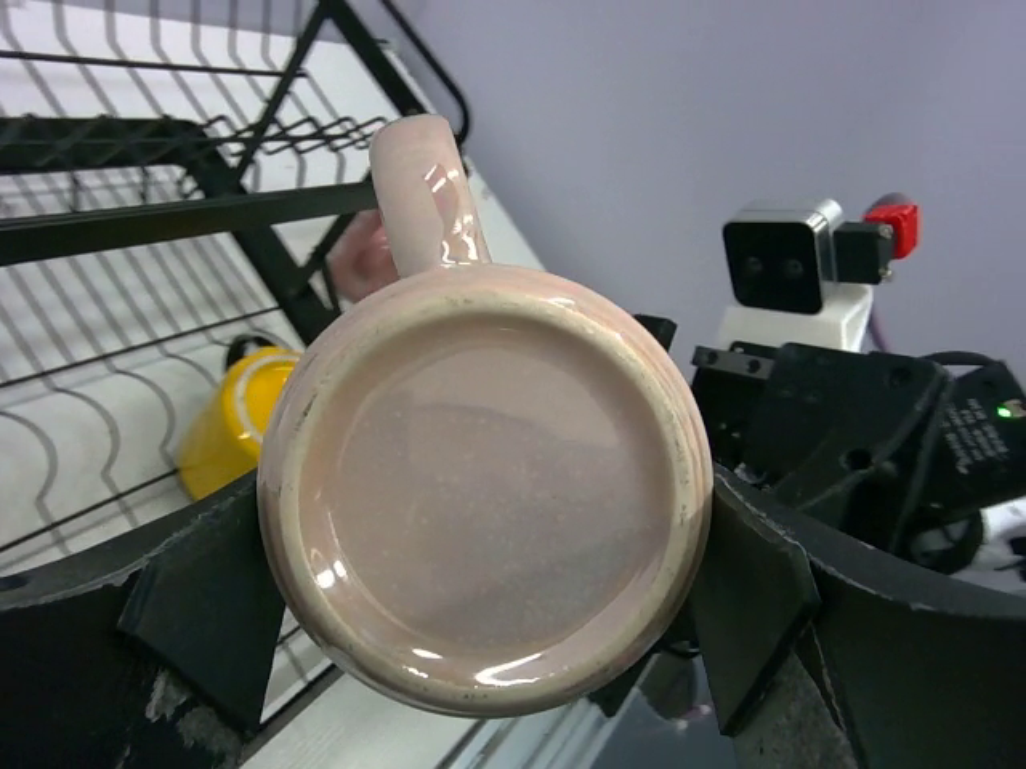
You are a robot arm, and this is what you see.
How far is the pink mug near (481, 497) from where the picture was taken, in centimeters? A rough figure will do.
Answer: Roughly 11 centimeters
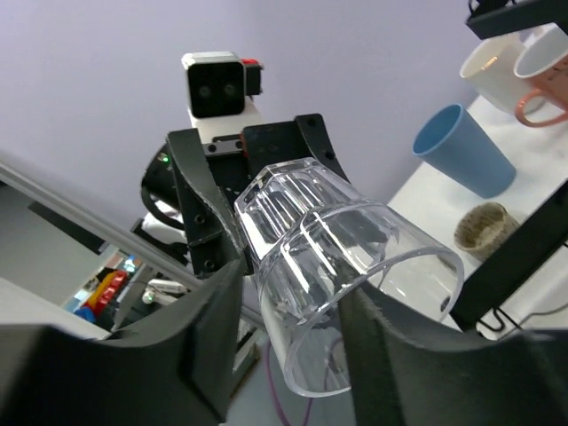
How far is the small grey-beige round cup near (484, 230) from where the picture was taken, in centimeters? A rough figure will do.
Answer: Roughly 46 centimeters
